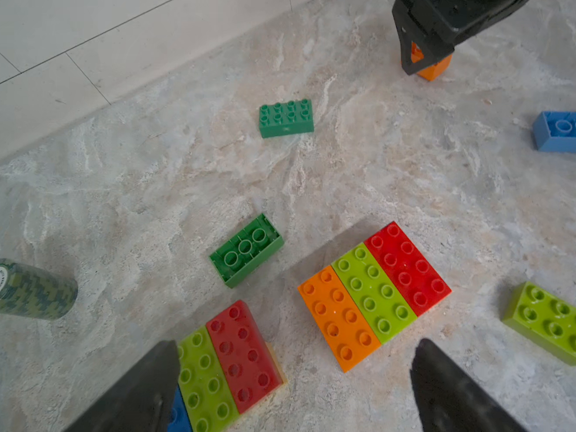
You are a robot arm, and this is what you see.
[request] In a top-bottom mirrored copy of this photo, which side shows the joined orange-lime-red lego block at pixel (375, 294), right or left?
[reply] right
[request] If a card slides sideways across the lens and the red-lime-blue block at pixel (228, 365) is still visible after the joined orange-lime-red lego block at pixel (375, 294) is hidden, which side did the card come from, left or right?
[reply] right
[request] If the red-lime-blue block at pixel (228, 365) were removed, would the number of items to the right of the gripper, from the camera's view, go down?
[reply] no
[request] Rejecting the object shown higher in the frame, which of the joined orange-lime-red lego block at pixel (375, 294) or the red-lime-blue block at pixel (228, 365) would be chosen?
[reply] the red-lime-blue block
